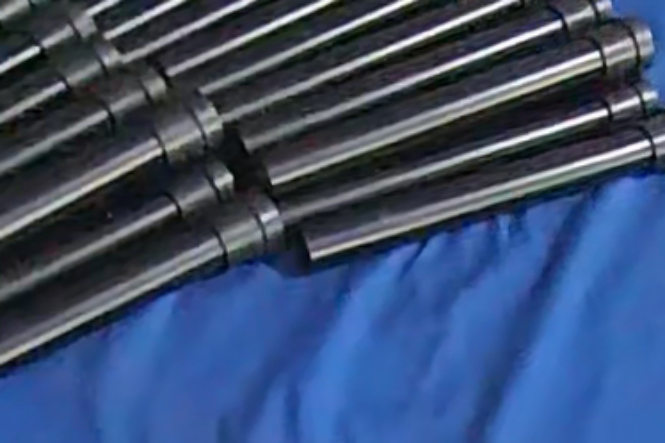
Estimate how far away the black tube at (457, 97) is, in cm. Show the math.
Edges: (263, 168), (651, 35)
Actual size ~ 23.2 cm
Size in the image = sqrt((651 - 263)**2 + (168 - 35)**2) = 410 px
Focal length ~ 1050 px
Depth = focal length * actual size / size in the image = 1050 * 23.2 / 410 = 59.4 cm
